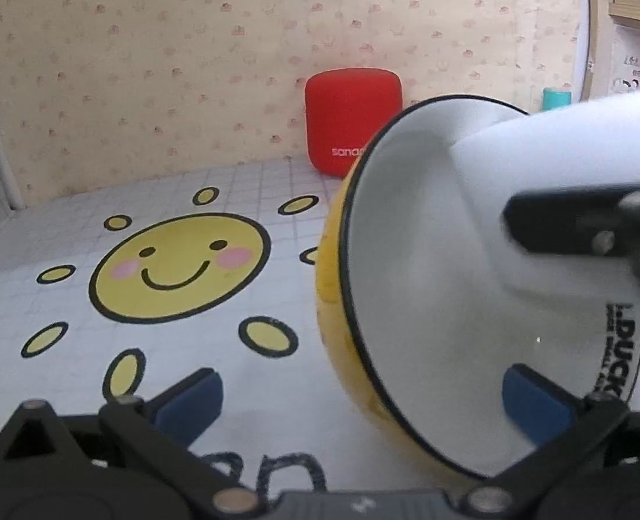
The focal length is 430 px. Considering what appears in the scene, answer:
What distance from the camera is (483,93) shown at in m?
0.360

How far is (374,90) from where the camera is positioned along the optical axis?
0.295 meters

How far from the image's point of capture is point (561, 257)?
0.329 feet

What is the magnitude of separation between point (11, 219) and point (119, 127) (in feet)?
0.501

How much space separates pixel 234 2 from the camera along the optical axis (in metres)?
0.301

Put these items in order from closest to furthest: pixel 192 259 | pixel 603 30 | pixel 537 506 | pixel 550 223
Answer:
pixel 537 506 < pixel 550 223 < pixel 192 259 < pixel 603 30

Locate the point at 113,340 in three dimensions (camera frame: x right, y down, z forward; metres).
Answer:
(-0.105, 0.039, 0.196)

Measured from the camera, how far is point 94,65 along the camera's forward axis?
313 millimetres

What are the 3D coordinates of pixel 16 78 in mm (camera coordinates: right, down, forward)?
(-290, -170, 302)

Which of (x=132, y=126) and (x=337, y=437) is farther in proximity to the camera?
(x=132, y=126)

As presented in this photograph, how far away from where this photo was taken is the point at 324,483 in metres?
0.127

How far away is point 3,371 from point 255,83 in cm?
29.0

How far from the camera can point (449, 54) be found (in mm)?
338

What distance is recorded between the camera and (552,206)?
3.80 inches

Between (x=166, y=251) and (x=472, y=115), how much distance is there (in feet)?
0.684

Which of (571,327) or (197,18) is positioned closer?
(571,327)

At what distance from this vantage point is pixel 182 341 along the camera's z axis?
19.2 centimetres

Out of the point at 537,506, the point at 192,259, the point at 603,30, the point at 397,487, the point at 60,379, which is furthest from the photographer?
the point at 603,30

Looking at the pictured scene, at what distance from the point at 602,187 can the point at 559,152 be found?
1.5 centimetres

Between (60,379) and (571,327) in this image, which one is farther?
(60,379)

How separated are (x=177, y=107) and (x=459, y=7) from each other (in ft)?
0.854

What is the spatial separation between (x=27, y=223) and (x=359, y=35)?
1.128 ft

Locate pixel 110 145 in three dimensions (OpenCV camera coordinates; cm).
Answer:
(-19.8, -10.6, 35.9)
